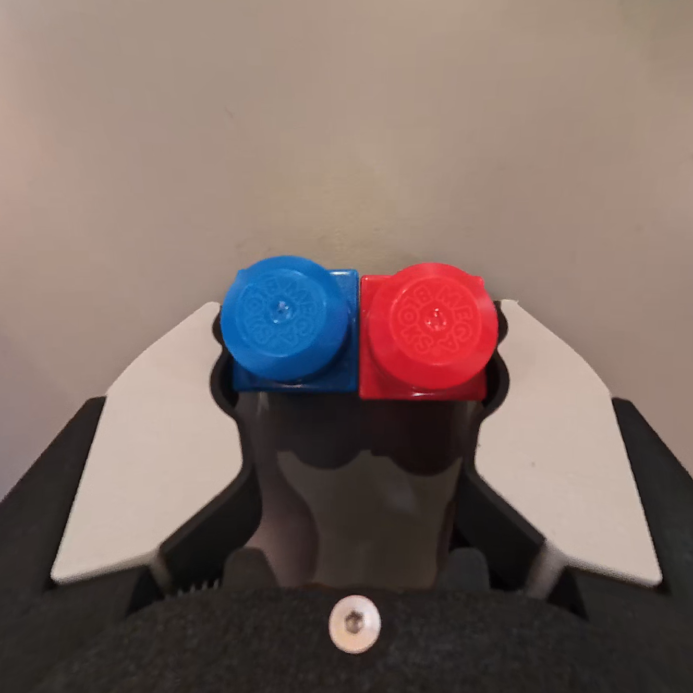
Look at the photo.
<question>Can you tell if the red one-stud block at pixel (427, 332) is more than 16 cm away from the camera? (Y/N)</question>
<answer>N</answer>
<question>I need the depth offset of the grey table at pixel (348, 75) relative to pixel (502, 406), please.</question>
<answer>7.4 cm</answer>
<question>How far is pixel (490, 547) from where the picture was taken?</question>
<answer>7.0 cm</answer>
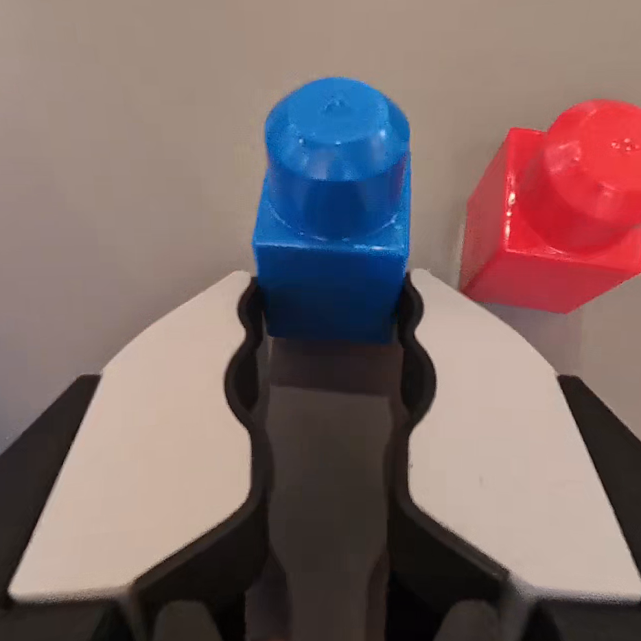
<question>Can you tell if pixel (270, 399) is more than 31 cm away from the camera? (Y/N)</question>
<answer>N</answer>
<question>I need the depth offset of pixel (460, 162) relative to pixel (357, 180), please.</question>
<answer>6.9 cm</answer>
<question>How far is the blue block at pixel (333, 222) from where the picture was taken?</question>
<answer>10.4 cm</answer>
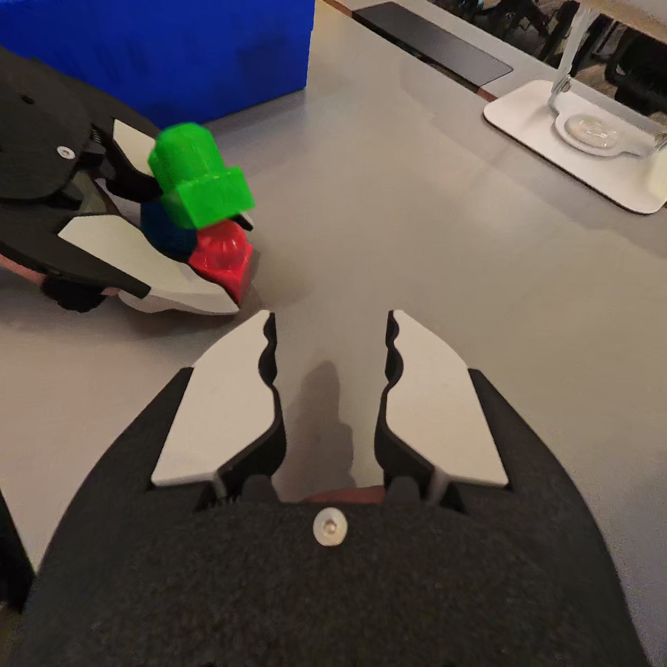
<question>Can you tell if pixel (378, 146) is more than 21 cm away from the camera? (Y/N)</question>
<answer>Y</answer>
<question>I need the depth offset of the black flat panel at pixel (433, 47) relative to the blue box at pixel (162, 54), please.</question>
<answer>19.3 cm</answer>
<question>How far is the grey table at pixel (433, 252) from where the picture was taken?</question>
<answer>24.8 cm</answer>
